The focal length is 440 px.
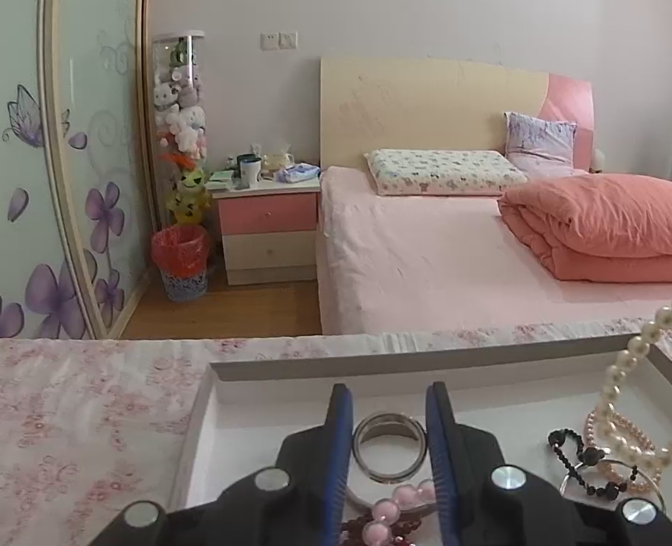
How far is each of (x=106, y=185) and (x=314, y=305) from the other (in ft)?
3.299

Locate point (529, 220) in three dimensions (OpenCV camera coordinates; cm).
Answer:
(61.9, -17.6, 129.6)

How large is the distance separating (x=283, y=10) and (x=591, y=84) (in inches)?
65.51

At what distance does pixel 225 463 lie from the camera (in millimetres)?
228

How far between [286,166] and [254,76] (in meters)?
0.482

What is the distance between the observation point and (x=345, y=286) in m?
1.098

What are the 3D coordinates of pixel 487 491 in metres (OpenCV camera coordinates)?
(0.027, 0.041, 0.070)

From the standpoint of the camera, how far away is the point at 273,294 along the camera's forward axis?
6.193 ft

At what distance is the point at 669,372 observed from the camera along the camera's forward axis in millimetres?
240

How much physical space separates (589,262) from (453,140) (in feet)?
3.857

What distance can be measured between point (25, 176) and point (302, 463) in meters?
1.362

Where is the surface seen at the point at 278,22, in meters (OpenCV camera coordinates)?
(-0.301, -1.179, 1.801)

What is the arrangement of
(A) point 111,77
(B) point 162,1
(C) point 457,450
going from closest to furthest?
(C) point 457,450 → (A) point 111,77 → (B) point 162,1

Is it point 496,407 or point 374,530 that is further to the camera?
point 496,407

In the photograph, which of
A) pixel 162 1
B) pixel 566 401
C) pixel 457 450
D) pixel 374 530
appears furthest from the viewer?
pixel 162 1

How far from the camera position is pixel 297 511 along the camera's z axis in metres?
0.071

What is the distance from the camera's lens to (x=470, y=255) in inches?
47.59

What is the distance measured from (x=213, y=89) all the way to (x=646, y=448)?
213.3cm

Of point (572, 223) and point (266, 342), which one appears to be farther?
point (572, 223)

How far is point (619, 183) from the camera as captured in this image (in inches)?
43.69

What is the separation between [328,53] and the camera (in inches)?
74.03

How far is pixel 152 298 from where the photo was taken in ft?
6.190

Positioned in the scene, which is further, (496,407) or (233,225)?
(233,225)
